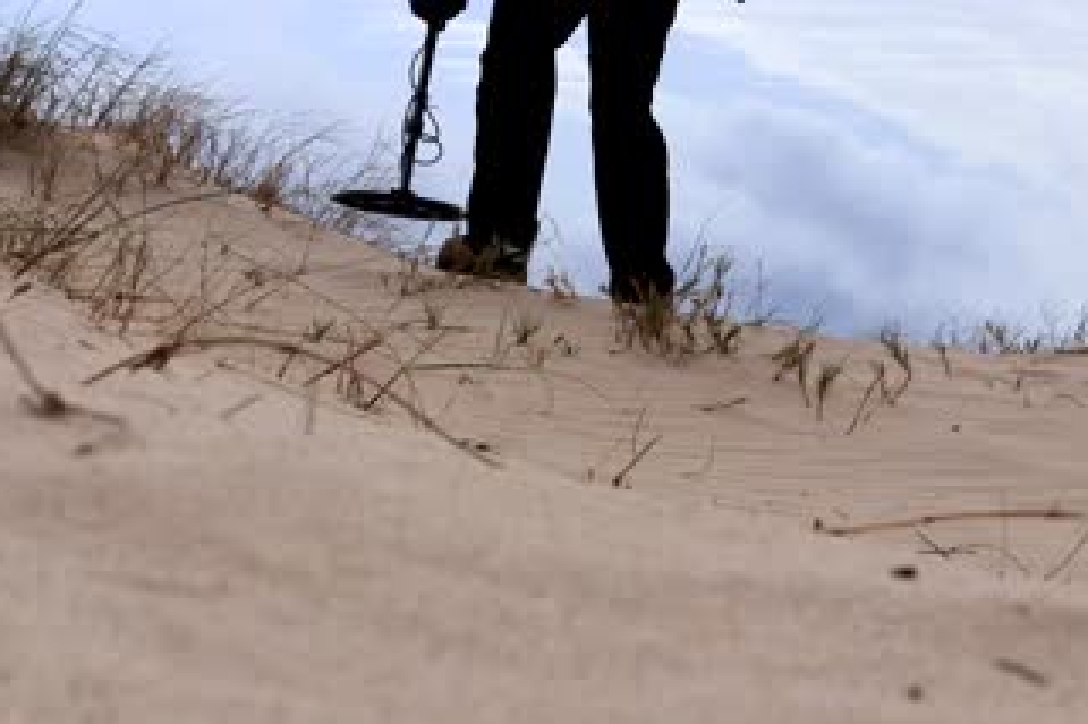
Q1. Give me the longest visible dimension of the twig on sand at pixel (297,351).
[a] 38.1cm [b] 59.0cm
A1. b

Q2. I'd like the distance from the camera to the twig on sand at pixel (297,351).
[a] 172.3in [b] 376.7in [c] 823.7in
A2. a

